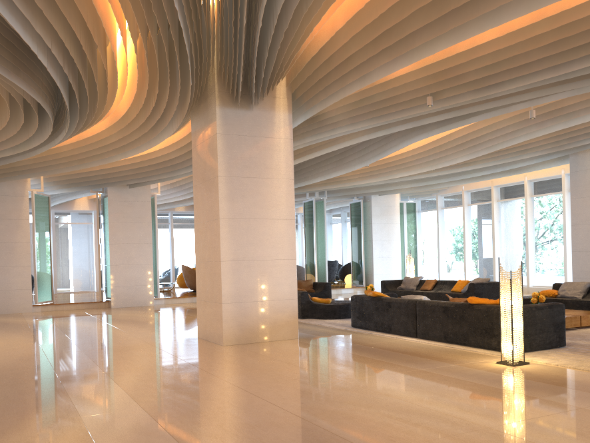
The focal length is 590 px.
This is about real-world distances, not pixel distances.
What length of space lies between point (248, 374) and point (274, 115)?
4.39 meters

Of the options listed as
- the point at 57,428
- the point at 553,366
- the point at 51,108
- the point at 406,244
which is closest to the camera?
the point at 57,428

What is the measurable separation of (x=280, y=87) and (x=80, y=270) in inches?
690

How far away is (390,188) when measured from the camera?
19.8 meters

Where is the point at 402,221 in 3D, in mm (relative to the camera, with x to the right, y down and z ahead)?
(4125, 7, 22659)

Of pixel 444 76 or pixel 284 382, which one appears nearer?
pixel 284 382

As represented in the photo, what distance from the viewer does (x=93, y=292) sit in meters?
23.2

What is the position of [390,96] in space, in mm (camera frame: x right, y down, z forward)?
(1501, -1955, 9425)

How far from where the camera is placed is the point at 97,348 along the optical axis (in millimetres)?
8803

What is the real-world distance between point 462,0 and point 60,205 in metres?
20.7

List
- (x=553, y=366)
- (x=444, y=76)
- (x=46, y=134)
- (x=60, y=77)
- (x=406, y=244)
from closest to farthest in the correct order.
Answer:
(x=553, y=366)
(x=60, y=77)
(x=444, y=76)
(x=46, y=134)
(x=406, y=244)

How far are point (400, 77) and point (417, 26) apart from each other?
262 centimetres

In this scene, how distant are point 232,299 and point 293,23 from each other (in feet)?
13.1

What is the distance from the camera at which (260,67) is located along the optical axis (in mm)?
8114

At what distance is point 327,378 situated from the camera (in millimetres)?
5979

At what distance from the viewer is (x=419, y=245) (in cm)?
2312

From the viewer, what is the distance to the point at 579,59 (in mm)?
7451

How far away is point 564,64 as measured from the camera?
7617mm

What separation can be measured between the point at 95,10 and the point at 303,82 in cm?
314

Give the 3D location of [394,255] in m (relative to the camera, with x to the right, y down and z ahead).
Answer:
(3.69, 1.26, 21.80)

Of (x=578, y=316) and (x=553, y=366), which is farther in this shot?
(x=578, y=316)

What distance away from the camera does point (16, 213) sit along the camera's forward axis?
1651 cm

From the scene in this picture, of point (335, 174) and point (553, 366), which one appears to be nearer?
point (553, 366)
